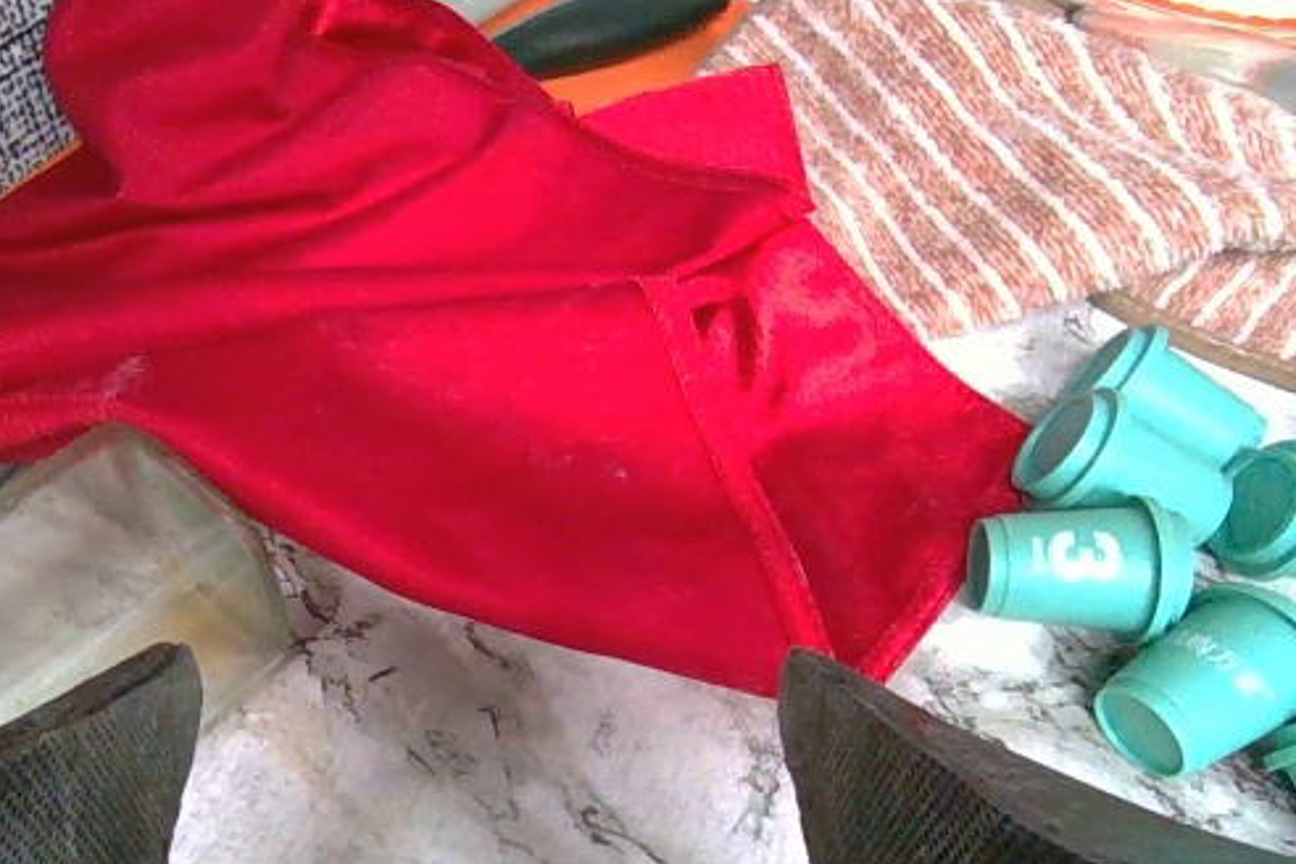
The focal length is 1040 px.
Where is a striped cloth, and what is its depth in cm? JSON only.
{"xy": [1007, 164], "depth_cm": 30.2}
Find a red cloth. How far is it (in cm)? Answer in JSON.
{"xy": [538, 362], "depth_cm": 23.3}
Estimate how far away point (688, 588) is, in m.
0.22
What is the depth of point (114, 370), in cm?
22.2
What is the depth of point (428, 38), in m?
0.37
